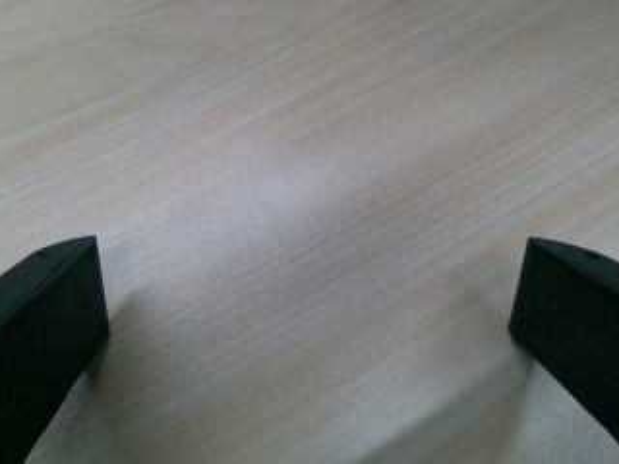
How far away does point (393, 387) sit from the point where this was shot (metres)? Roughly is fine. Looks like 0.13 metres.
I'm trying to figure out if point (393, 325) or point (192, 72) is closer to the camera. Which? The nearer one is point (393, 325).
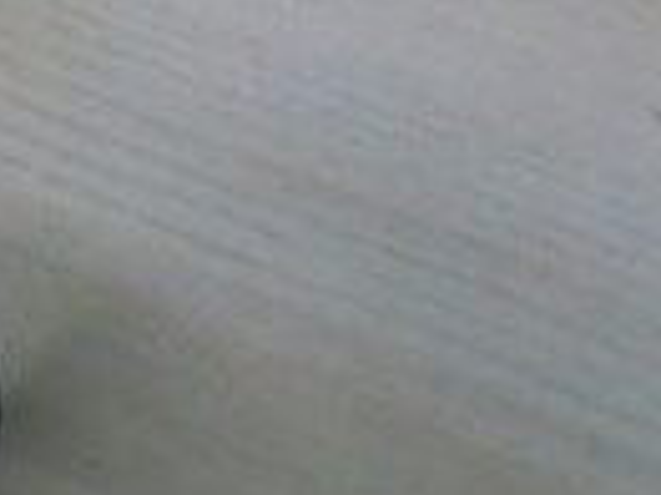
How far away does point (512, 164) sit from the point where this was shot (metres)? Roughly is fine. Looks like 0.16 metres.
I'm trying to figure out if point (527, 376) or point (108, 27) is closer to the camera. Which? The nearer one is point (527, 376).
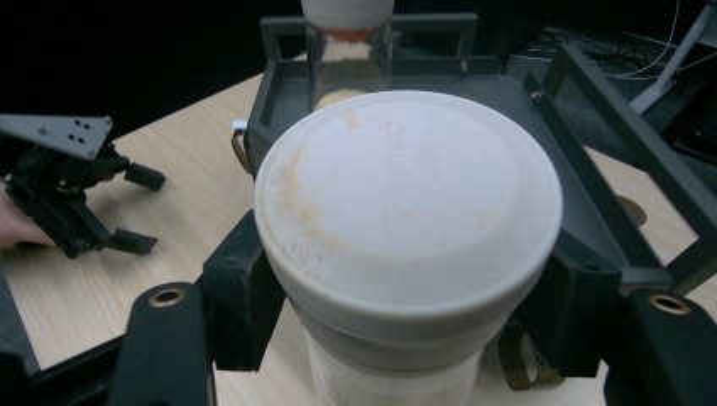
How far away does point (646, 31) sit from the point where this was shot (metres)? Roughly is fine. Looks like 2.35 metres.
I'm trying to figure out if point (180, 176) or point (247, 249) is closer to the camera. Which? The nearer one is point (247, 249).
